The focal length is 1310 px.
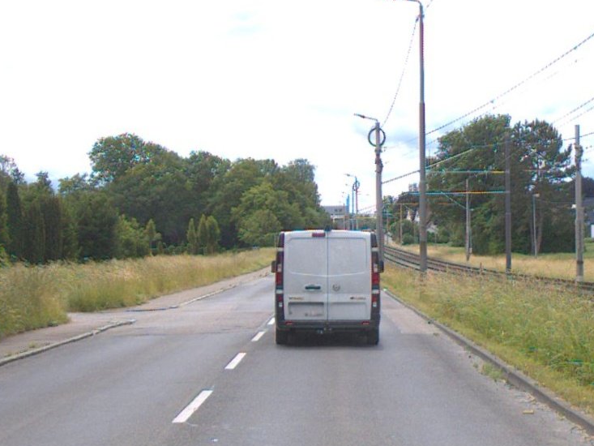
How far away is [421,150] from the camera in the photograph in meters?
40.6

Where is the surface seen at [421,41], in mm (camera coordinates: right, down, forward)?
(3881, -5359, 40626)

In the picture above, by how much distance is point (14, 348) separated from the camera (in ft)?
81.5

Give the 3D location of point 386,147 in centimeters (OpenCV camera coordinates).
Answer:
(509, -407, 7476)

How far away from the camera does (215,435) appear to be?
11424mm

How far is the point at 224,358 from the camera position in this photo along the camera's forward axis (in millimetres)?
19856

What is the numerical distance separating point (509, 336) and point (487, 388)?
21.2 feet

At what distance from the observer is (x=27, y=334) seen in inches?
1118

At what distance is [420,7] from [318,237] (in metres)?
20.0

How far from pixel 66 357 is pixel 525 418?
11.3 metres

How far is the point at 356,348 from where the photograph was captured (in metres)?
22.4

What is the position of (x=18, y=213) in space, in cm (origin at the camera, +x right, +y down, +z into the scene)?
(-1377, -42, 6575)

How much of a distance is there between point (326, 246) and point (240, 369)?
4.28 m

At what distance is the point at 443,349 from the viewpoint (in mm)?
22132

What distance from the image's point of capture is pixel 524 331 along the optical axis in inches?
743

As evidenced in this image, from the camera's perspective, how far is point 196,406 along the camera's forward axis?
13706mm
